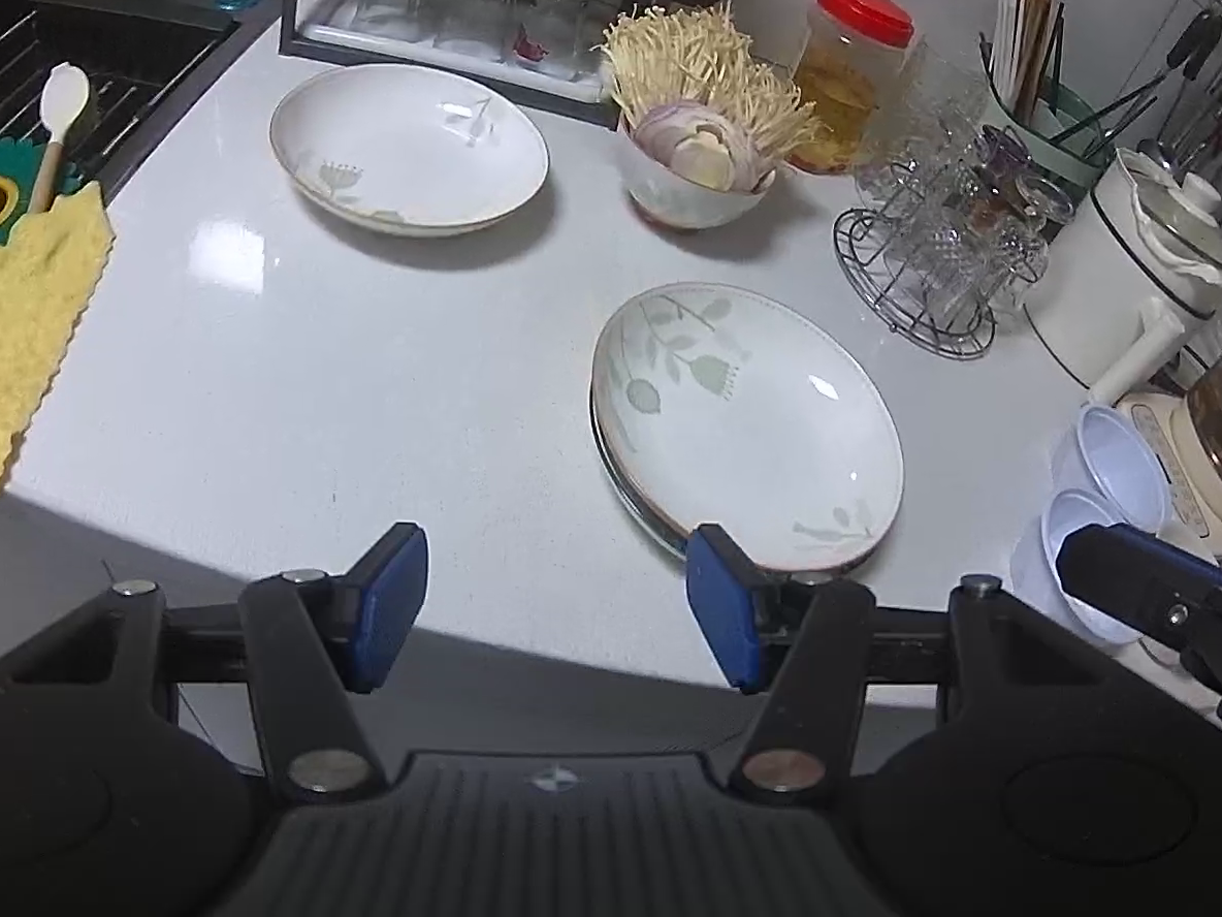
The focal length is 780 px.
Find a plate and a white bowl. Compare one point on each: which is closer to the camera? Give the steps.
Plate: at (735, 414), depth ≈ 43.9 cm
White bowl: at (666, 199), depth ≈ 50.6 cm
Compare the depths: 43.9 < 50.6
Closer: plate
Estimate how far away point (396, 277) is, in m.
0.447
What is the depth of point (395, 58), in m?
0.584
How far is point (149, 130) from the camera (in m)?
0.472
